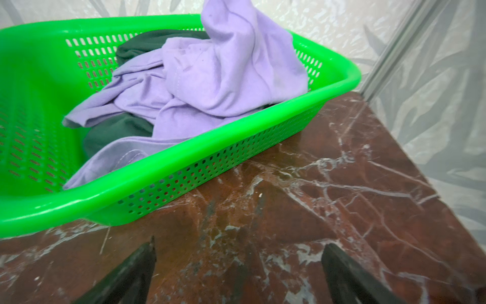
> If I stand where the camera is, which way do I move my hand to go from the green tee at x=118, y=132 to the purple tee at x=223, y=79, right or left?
right
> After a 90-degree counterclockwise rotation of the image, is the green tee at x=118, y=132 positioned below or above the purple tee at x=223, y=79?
below
